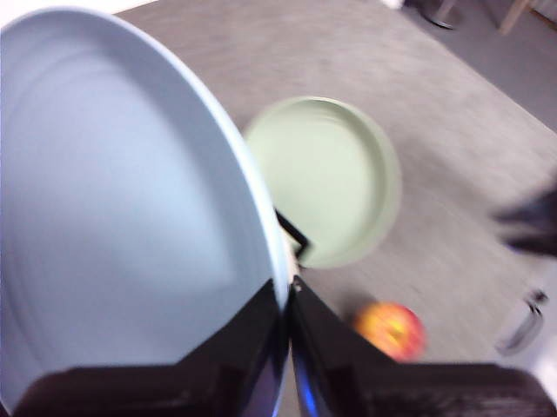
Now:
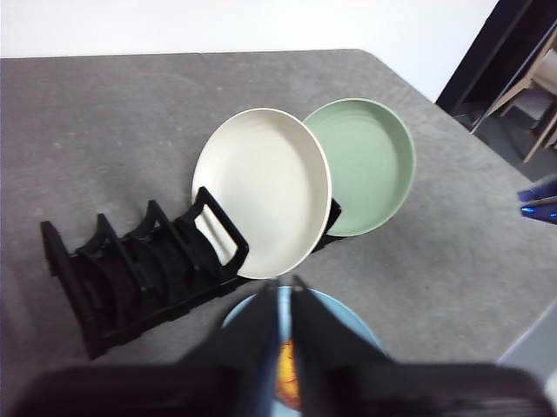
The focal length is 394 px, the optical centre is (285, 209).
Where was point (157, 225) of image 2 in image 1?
hidden
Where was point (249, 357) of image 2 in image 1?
on the gripper
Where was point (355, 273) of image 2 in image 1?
[338, 293]
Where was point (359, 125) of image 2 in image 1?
[324, 123]
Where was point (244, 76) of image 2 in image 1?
[171, 31]
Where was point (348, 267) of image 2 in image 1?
[329, 287]
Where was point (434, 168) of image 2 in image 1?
[414, 117]
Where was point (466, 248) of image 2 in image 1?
[454, 223]
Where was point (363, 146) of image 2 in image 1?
[331, 149]
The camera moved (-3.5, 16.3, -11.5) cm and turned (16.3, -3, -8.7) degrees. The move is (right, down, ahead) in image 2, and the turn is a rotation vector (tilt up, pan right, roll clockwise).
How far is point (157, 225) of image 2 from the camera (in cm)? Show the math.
Same point in image 1: hidden, so can't triangulate
Depth: about 51.8 cm
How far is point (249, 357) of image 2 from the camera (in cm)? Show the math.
Same point in image 1: it moves with the camera, so can't triangulate
Depth: about 8.1 cm
